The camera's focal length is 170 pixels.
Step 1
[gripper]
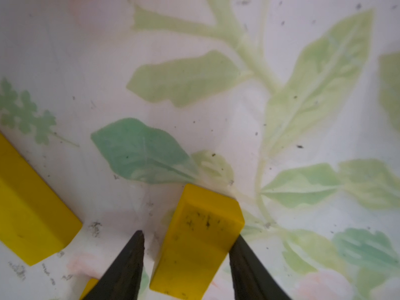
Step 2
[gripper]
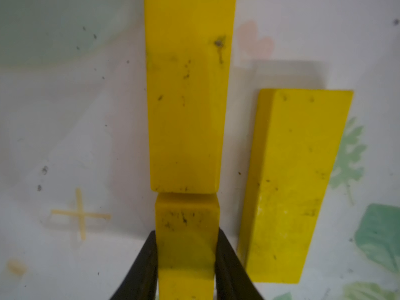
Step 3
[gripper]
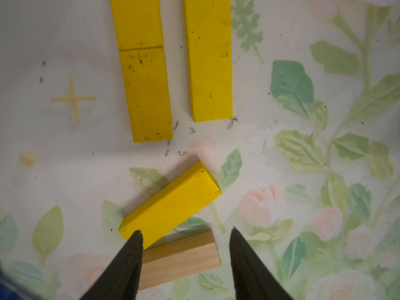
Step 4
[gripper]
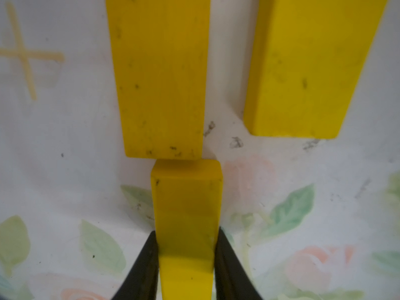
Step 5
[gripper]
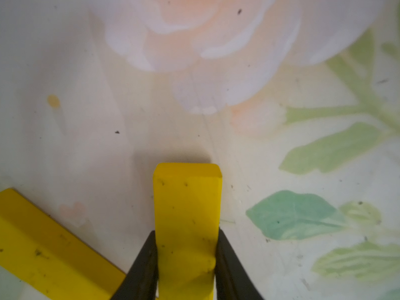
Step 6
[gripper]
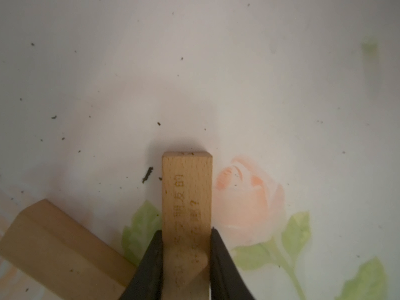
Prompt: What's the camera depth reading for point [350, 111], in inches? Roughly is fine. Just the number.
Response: 4

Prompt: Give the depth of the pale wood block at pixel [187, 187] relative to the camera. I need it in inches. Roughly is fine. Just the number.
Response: 3

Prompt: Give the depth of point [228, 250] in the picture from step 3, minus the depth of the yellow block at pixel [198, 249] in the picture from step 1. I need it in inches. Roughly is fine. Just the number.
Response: 4

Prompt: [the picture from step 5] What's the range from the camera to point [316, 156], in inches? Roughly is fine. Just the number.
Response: 4

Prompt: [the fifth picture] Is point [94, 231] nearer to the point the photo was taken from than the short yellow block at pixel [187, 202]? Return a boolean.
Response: false

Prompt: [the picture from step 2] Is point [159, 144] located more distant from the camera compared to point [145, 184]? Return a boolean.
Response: false

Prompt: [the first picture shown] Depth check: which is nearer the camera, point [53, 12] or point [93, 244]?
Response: point [53, 12]

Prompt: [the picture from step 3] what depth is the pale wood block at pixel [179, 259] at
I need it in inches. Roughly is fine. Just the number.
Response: 6

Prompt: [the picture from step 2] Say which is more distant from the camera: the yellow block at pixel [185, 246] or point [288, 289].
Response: point [288, 289]

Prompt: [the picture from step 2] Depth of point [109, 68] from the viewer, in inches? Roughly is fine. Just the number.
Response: 3

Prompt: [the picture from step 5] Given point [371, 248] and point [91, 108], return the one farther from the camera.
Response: point [371, 248]

